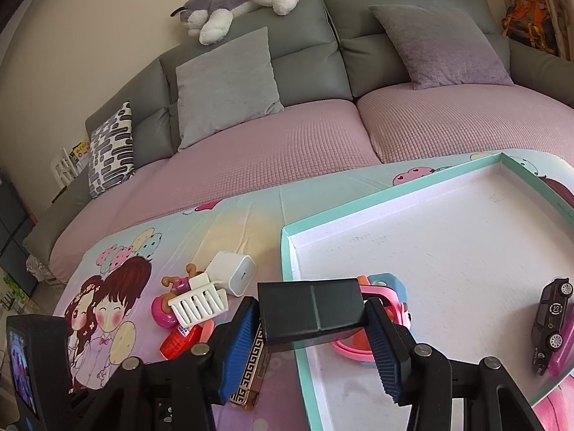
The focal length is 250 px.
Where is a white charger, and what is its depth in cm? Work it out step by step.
Location: (231, 271)
Edges: (221, 288), (239, 253)
Apparent span = √((239 - 221)² + (288 - 253)²) = 39 px
Real span ≈ 4.0 cm
Distance = focal length × real span / apparent span = 250 × 4.0 / 39 = 25.6 cm
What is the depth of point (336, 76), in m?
0.748
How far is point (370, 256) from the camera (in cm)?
22.5
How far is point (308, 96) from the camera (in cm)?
76.6
